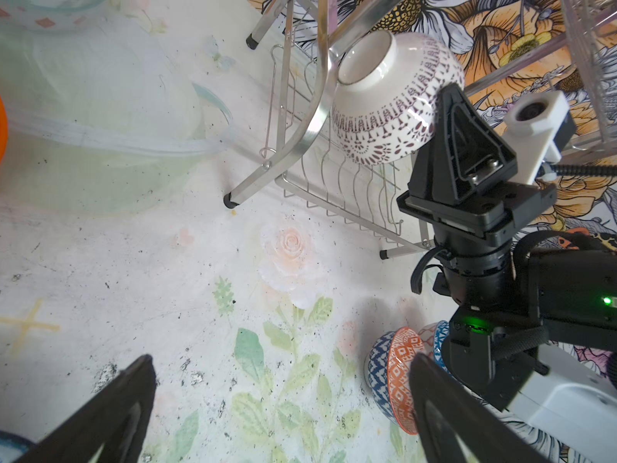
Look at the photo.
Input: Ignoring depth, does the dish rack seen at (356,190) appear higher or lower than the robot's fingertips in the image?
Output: higher
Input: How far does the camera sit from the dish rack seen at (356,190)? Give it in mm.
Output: 461
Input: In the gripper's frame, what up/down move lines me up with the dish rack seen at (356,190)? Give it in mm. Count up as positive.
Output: -70
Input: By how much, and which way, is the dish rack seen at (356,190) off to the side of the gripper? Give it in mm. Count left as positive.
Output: -134
